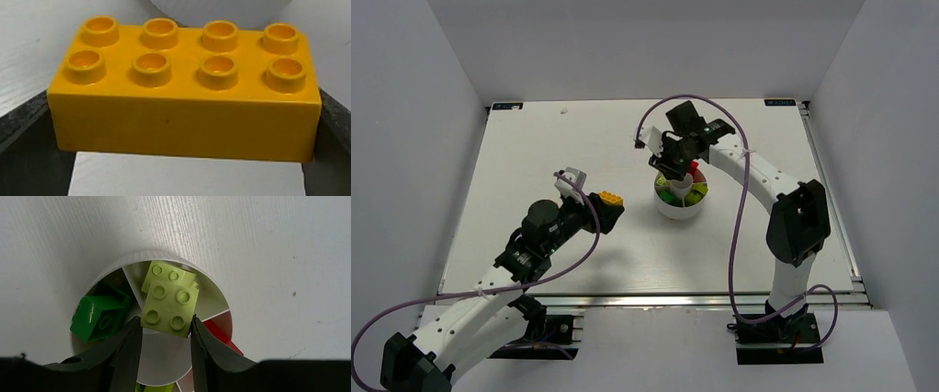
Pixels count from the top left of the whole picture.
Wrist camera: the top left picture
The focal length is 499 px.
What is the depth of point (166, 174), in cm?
34.0
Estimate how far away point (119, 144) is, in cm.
12.1
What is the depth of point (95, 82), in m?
0.118
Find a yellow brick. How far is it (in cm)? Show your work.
Position in the image: (186, 92)
Edges: (53, 82), (318, 94)
Span in the image = sqrt((318 - 53)**2 + (94 - 82)**2) = 265 px
Actual span ~ 6.3 cm
Distance = focal length * actual span / span in the image = 499 * 6.3 / 265 = 11.9 cm
